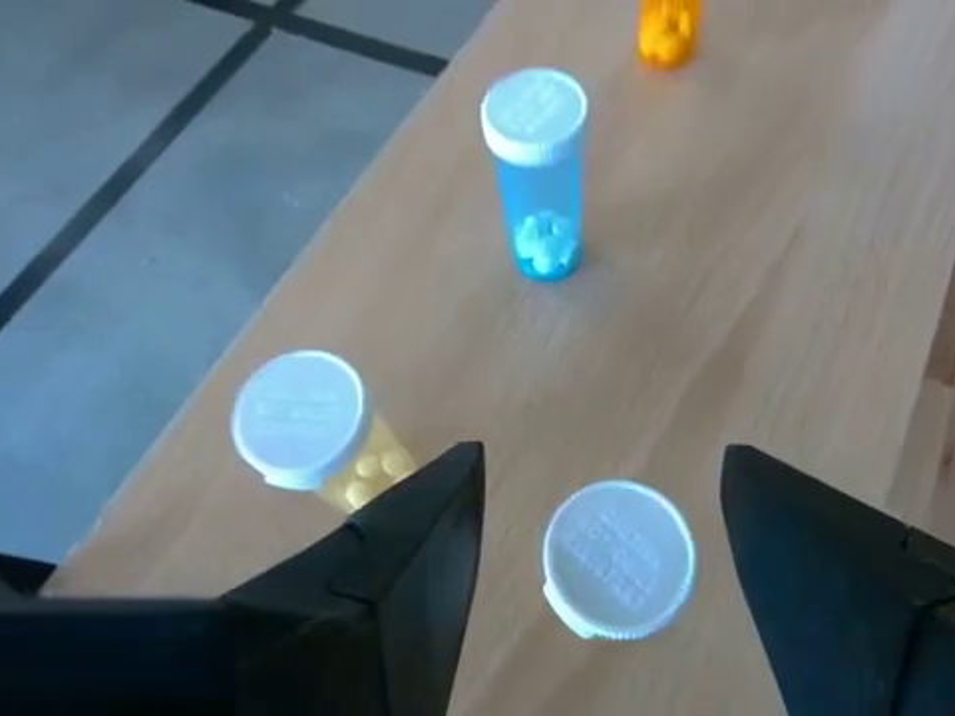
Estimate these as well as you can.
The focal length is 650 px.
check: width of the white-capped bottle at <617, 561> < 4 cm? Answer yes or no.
Yes.

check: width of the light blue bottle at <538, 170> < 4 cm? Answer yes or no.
Yes.

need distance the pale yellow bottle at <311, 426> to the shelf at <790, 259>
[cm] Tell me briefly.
Straight line: 15.6 cm.

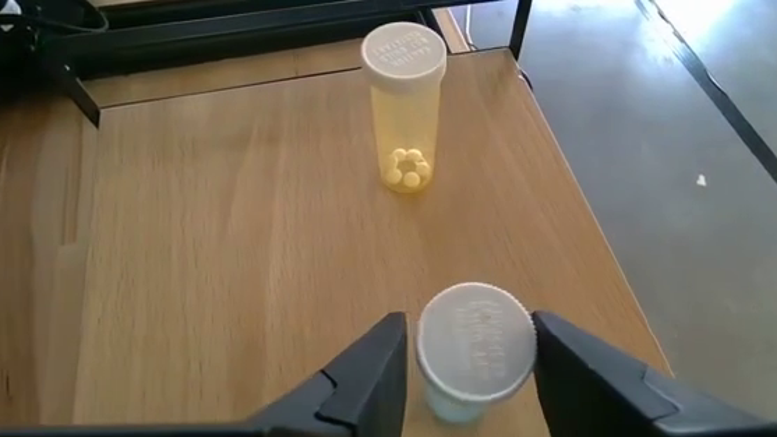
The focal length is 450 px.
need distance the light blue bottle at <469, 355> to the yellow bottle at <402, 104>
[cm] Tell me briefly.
Straight line: 8.8 cm.

